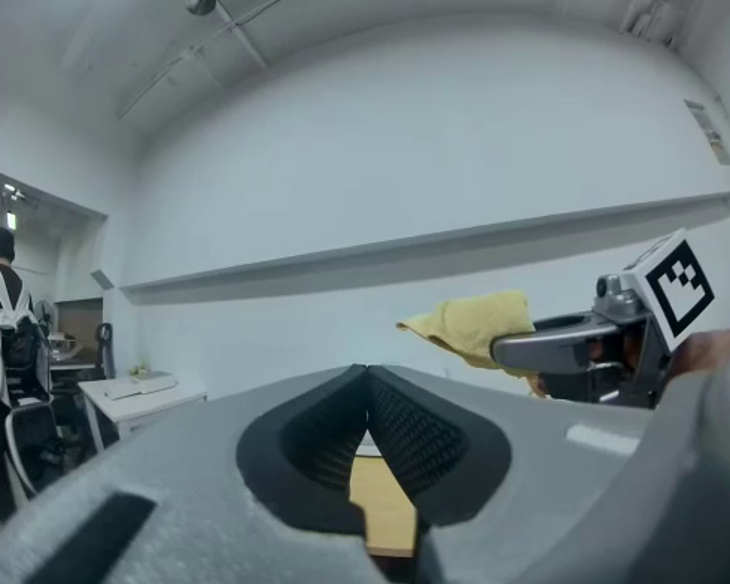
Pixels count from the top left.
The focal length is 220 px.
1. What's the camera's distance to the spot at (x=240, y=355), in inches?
The camera is 47.4 in from the spot at (x=240, y=355).
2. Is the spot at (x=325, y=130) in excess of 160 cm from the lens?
no
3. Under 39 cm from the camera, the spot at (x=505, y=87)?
no
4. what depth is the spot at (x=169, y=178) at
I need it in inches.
About 52.9 in.
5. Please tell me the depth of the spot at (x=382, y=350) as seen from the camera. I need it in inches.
That's 39.0 in.
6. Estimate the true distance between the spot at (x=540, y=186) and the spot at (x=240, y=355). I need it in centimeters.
It's about 167.8 cm.
